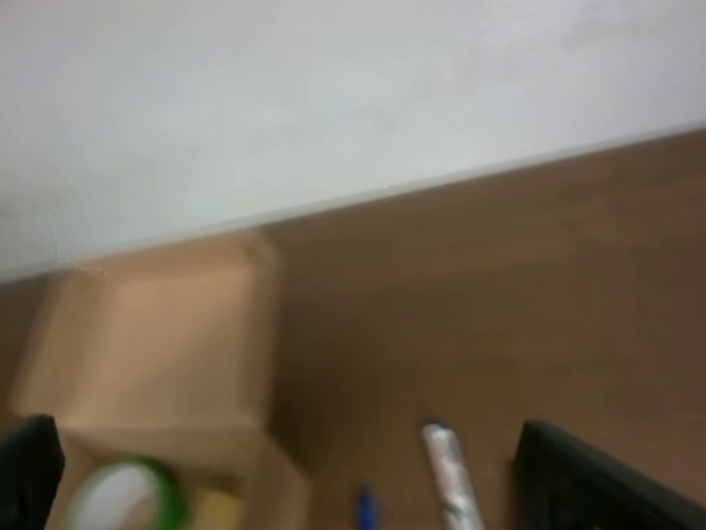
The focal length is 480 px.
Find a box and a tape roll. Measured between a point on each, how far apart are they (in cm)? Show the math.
Box: at (149, 367), depth: about 39.2 cm
Tape roll: at (128, 498), depth: about 42.1 cm
Offset in the image plane: about 12.6 cm
Depth offset = 42.1 - 39.2 = 2.9 cm
Total distance = sqrt(offset in the image plane^2 + depth offset^2) = sqrt(12.6^2 + 2.9^2) = 12.9 cm
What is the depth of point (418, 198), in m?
0.57
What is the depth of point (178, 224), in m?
0.68
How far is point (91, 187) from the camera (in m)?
0.65
